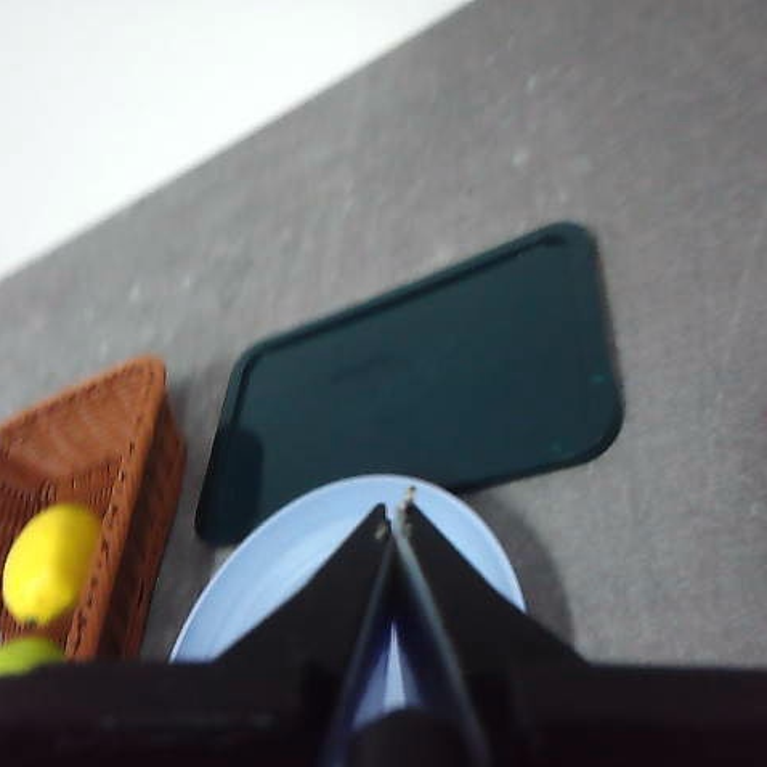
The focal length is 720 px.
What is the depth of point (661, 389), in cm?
33.4
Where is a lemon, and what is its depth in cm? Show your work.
Position in the image: (52, 549)
Edge pixels: (28, 622), (68, 504)
Apparent size = √((68 - 28)² + (622 - 504)²) = 125 px
True size ≈ 7.1 cm
Depth = focal length · true size / apparent size = 720 · 7.1 / 125 = 40.9 cm
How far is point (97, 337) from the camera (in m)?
0.69
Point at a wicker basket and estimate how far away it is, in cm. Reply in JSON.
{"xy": [101, 445], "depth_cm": 53.0}
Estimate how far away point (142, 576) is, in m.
0.42
